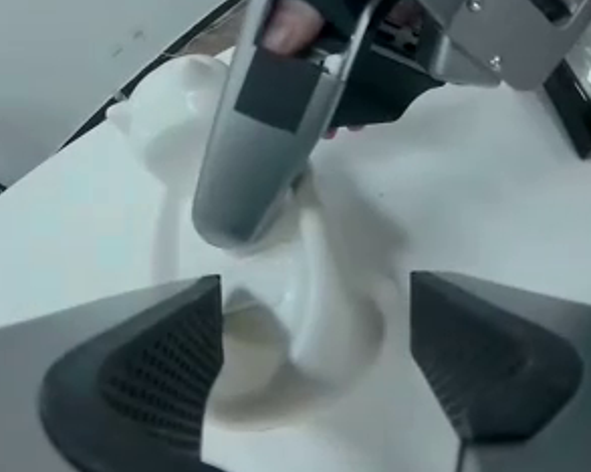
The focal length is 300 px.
Say the depth of the spot at <551, 210>. Answer in a sentence.

Its depth is about 0.207 m.

What is the distance between the camera and the spot at <505, 176>? Answer in a sentence.

Its depth is about 0.231 m.

How far away does the spot at <416, 162> sit from the point where this was shot? Tell me briefly.

Roughly 0.267 m.

For the spot at <83, 75> and the spot at <509, 237>, which is farther from the camera? Tell me briefly.

Probably the spot at <83, 75>.

distance from camera to the spot at <517, 142>? Answer in a sentence.

The camera is 0.233 m from the spot at <517, 142>.

